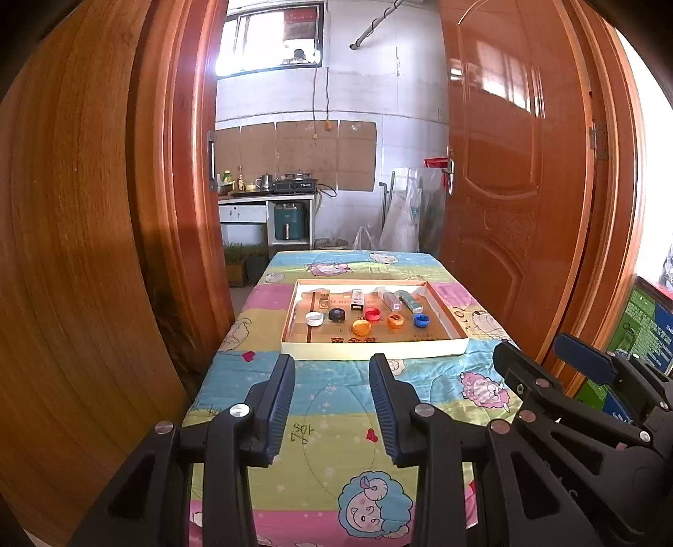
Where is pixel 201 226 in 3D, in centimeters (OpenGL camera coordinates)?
(-19.8, 10.1, -34.0)

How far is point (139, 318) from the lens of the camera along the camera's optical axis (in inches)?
8.67

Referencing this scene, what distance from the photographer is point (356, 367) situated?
0.370 metres

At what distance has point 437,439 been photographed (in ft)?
0.207

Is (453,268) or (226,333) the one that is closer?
(226,333)

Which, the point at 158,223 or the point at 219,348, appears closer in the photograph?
the point at 158,223

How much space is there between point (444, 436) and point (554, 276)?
2.418 ft

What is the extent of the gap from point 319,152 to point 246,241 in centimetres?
103.0

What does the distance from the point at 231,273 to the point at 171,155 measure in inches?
74.41

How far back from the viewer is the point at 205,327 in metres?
0.376

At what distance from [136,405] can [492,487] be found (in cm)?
30.6

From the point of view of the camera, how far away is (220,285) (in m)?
0.414

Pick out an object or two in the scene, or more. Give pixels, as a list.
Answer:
- shallow cardboard tray (374,350)

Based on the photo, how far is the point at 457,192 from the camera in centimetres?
105.8

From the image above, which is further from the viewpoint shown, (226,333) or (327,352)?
(226,333)

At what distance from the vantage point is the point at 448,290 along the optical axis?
1.999ft

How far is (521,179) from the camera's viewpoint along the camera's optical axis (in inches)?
23.75

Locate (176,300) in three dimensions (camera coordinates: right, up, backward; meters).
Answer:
(-0.223, -0.009, -0.316)
